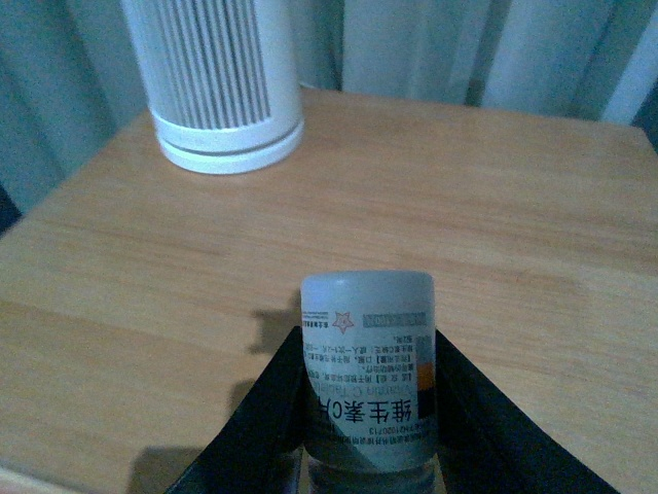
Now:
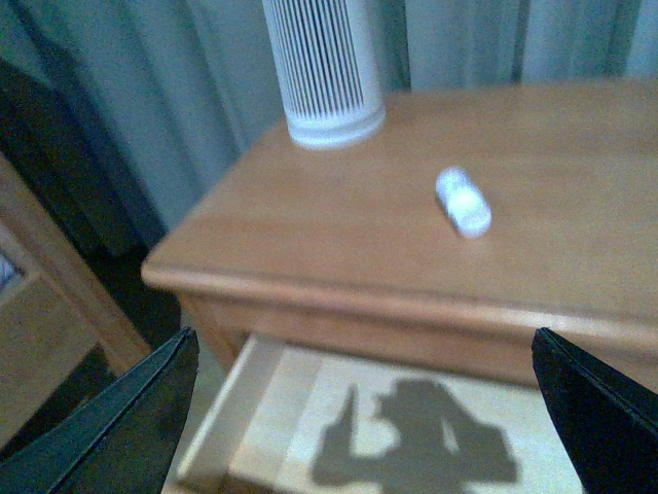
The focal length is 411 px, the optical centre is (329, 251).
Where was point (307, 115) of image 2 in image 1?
[183, 126]
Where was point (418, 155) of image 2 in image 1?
[342, 213]
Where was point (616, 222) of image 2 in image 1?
[630, 410]
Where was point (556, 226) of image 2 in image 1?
[543, 405]
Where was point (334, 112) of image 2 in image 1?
[224, 128]
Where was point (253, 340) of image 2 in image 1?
out of view
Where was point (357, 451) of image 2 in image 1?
out of view
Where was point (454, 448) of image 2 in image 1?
out of view
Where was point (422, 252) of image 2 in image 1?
hidden
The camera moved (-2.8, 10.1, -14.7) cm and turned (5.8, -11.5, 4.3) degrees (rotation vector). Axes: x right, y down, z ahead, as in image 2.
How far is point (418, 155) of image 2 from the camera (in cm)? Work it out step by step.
Same point in image 1: (342, 213)
Lens distortion: small
Without the rotation = (342, 213) rotated by (-5.8, 11.5, -4.3) degrees = (425, 250)
Disparity in y = 250 - 155 = 95 px
Pixels from centre = 250 - 251 = -1 px
Depth = (focal length * move down - pixels from centre * move ahead) / disparity = (411 * 10.1 - (-1) * (-14.7)) / 95 = (4151.1 - 14.7) / 95 = 4136.4 / 95 = 43.5 cm
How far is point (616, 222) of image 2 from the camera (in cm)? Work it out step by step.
Same point in image 1: (630, 410)
Lens distortion: small
Without the rotation = (630, 410) rotated by (-5.8, 11.5, -4.3) degrees = (819, 467)
Disparity in y = 467 - 222 = 245 px
Pixels from centre = 467 - 251 = 216 px
Depth = (focal length * move down - pixels from centre * move ahead) / disparity = (411 * 10.1 - 216 * (-14.7)) / 245 = (4151.1 - (-3175.2)) / 245 = 7326.3 / 245 = 29.9 cm
